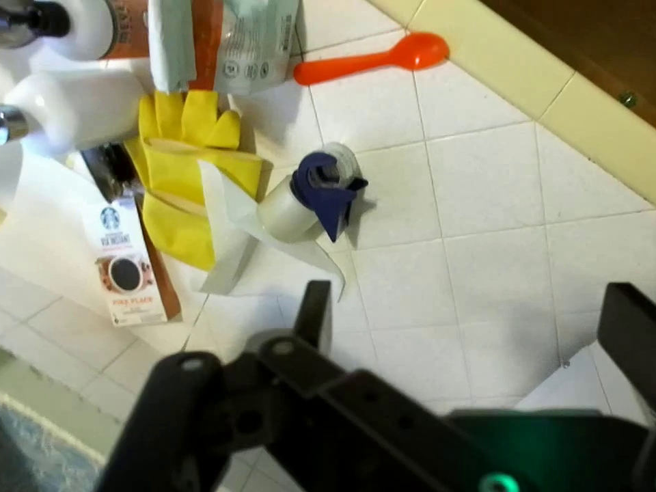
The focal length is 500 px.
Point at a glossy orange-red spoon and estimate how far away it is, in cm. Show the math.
Location: (419, 50)
Endpoints: (294, 75), (447, 45)
Span in the image = sqrt((447 - 294)^2 + (75 - 45)^2) = 156 px
Real span ≈ 15.5 cm
Distance from the camera = focal length * real span / span in the image = 500 * 15.5 / 156 = 49.7 cm
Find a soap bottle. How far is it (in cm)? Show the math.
Location: (67, 111)
Endpoints: (40, 72), (44, 156)
Span in the image = sqrt((44 - 40)^2 + (156 - 72)^2) = 84 px
Real span ≈ 7.4 cm
Distance from the camera = focal length * real span / span in the image = 500 * 7.4 / 84 = 44.0 cm
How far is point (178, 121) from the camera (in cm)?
52.0
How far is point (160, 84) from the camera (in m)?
0.370
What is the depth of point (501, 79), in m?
0.476
